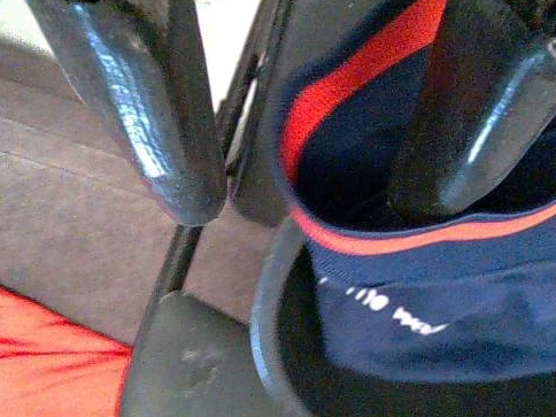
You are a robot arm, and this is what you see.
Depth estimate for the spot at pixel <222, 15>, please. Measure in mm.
758mm
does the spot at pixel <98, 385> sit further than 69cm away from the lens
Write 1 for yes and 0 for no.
0
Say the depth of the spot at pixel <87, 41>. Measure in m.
0.052m
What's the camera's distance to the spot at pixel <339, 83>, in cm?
10.8cm
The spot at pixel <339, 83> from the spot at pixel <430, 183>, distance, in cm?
4.0cm
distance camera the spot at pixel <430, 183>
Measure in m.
0.079m
